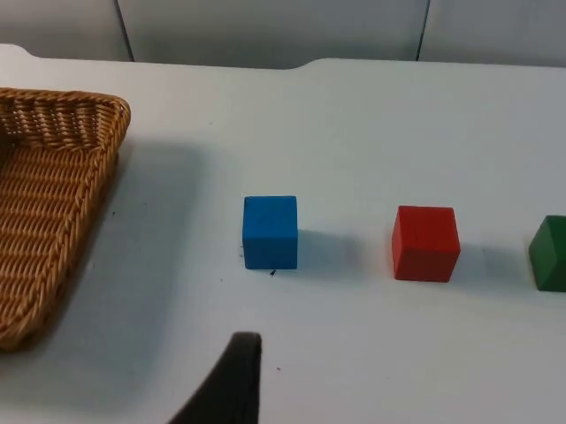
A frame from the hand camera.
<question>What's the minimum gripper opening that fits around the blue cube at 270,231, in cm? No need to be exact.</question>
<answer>Approximately 5 cm.</answer>
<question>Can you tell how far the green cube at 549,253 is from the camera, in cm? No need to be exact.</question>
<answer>Its depth is about 47 cm.</answer>
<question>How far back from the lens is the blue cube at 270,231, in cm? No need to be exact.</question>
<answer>It's 47 cm away.</answer>
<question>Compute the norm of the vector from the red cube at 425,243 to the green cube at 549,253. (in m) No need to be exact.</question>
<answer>Around 0.11 m, point to point.</answer>
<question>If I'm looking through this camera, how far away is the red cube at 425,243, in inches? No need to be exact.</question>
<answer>Roughly 18 in from the viewpoint.</answer>
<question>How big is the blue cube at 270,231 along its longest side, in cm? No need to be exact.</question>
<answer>Roughly 7 cm at its longest.</answer>
